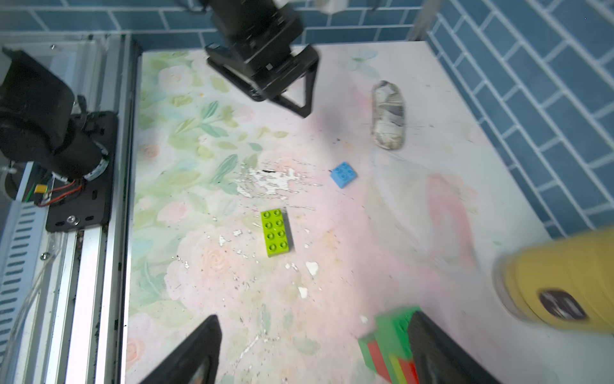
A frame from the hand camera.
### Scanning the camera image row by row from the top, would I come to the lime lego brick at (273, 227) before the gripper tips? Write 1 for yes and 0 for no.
1

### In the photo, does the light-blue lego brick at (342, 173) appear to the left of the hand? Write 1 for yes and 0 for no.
0

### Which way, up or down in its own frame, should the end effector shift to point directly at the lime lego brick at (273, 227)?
down

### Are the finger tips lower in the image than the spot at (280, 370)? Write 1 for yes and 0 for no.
0

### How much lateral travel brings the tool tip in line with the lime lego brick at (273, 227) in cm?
left: 6 cm

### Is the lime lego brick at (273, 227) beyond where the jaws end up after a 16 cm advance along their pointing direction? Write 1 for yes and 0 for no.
1

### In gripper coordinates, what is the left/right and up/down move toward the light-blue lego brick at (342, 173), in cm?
right: 6 cm, down: 5 cm

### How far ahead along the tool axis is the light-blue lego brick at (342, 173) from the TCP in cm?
around 31 cm

